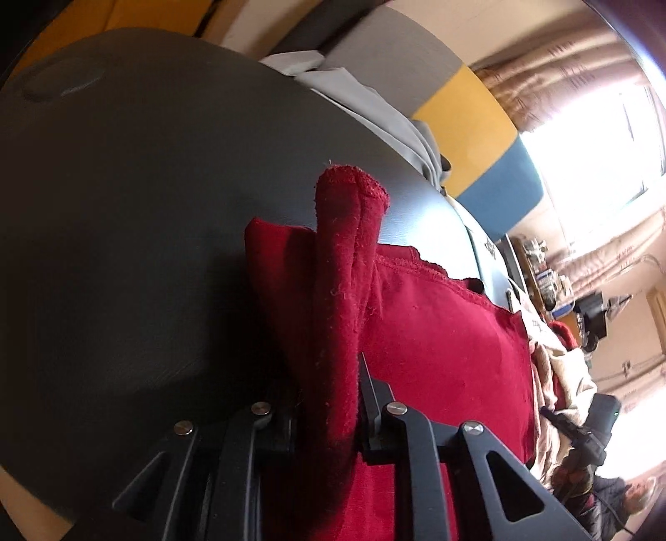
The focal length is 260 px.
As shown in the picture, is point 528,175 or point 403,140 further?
point 528,175

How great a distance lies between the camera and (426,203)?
1.258ft

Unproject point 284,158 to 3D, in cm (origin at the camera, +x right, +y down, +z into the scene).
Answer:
(-4.0, -12.6, 21.6)

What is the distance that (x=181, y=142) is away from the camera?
0.505 feet

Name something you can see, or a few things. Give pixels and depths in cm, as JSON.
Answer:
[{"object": "red fleece garment", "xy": [339, 316], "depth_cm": 9.9}]

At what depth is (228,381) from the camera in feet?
0.387

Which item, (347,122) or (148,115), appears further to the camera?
(347,122)

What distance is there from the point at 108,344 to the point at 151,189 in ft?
0.325

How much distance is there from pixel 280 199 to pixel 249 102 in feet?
0.514

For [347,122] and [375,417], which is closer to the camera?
[375,417]

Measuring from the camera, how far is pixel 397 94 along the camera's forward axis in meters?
0.690

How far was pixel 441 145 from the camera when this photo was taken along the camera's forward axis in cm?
79.3

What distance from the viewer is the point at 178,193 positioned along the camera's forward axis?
0.139m

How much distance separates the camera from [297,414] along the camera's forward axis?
0.278 ft

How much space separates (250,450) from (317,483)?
3.3 cm

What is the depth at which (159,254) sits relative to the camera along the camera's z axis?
119 mm

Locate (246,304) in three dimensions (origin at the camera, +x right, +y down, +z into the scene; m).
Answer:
(-0.046, 0.006, 0.142)
